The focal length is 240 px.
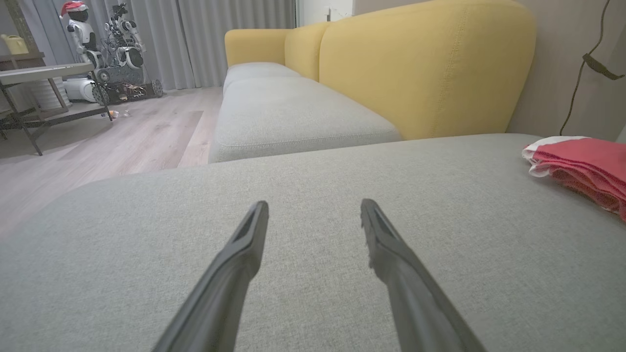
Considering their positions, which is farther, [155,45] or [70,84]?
[155,45]

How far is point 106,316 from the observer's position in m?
0.184

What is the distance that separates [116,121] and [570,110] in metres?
2.709

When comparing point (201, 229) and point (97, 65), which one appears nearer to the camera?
point (201, 229)

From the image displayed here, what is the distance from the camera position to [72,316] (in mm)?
184

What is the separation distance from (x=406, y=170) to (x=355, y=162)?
0.082 metres

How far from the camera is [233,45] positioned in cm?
245.7

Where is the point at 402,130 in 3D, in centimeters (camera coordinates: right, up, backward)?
(29.3, 18.4, -77.8)

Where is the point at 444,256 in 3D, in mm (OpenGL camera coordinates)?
(128, -68, -231)

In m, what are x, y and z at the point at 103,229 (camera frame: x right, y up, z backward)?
(-0.246, -0.051, -0.274)

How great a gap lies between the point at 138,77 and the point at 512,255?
362.3 cm

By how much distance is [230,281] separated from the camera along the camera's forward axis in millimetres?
67

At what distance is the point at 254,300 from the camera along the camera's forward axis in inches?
7.68

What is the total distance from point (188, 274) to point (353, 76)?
1077mm

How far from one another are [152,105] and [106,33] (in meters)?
1.157

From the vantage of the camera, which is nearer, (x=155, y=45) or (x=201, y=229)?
(x=201, y=229)

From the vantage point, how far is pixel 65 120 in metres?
1.683

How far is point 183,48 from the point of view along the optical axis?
3040mm

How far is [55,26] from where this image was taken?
8.344 ft

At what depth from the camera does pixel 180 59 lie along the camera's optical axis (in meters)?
3.091

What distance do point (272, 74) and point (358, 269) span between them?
1693 millimetres

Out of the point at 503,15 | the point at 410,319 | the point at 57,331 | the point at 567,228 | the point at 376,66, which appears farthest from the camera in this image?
the point at 376,66

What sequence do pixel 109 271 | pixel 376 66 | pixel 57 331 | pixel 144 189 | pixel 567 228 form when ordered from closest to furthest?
1. pixel 57 331
2. pixel 109 271
3. pixel 567 228
4. pixel 144 189
5. pixel 376 66
